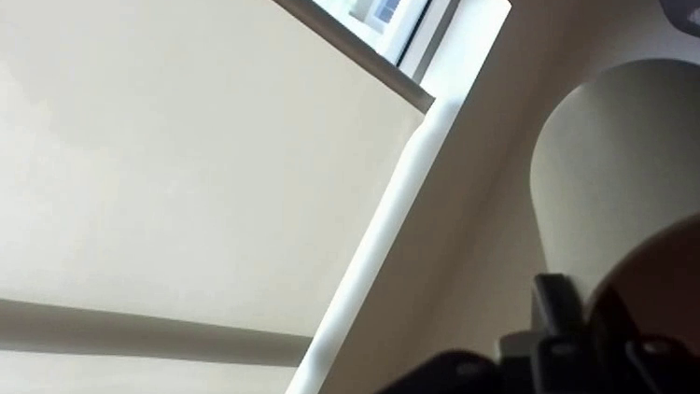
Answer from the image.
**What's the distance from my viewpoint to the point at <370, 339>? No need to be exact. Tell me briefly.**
Roughly 1.4 metres from the viewpoint.

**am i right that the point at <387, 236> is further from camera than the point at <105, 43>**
yes

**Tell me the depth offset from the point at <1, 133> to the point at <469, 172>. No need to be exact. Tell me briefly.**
The point at <469, 172> sits 0.5 metres further back.

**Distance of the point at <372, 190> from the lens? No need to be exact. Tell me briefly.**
I'd say 1.4 metres.

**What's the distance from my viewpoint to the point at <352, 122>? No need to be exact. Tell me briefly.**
The point at <352, 122> sits about 1.3 metres away.

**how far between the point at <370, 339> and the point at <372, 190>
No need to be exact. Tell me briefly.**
Looks like 0.3 metres.

